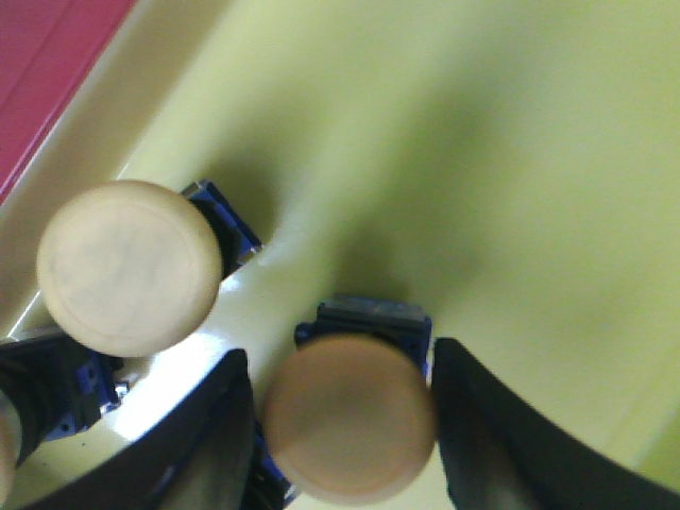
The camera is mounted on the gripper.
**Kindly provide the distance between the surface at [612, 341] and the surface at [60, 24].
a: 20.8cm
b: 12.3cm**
a

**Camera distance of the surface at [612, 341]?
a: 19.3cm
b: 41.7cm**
a

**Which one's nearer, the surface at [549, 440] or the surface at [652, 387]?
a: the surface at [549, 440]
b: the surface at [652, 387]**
a

